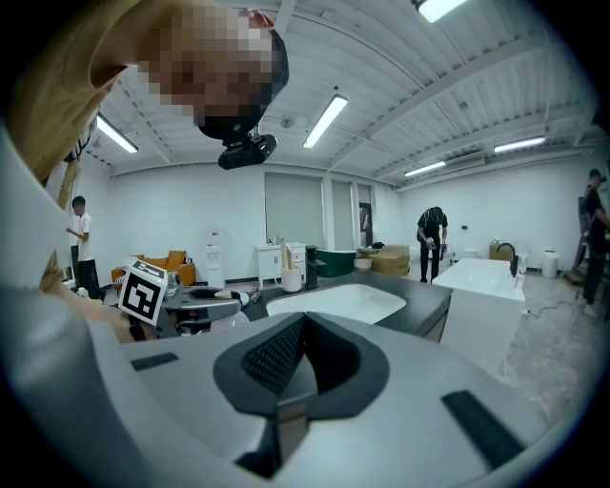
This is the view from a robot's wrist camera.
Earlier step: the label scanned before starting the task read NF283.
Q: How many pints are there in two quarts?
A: Four pints
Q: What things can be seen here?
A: A gripper, a white basin in a dark counter, a black-and-white marker cube, an orange sofa, a white cabinet, ceiling lights and several people.
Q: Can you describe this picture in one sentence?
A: A fisheye view over a gripper shows a bright white room with a white basin set in a dark counter, a person leaning in close with a blurred face, and other people standing farther back.
Q: Depth difference? point x=362, y=169 vs. point x=172, y=218.
A: Point x=362, y=169 is farther by 3.8 feet.
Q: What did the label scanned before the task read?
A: NF283
Q: I'd like the distance from the camera to point x=206, y=220.
A: That's 8.7 feet.
Q: Check the photo: how much farther is point x=403, y=134 than the white basin at x=334, y=303?
A: It's 4.9 feet deeper.
Q: Quick one: depth of point x=234, y=175?
A: 9.2 feet or so.
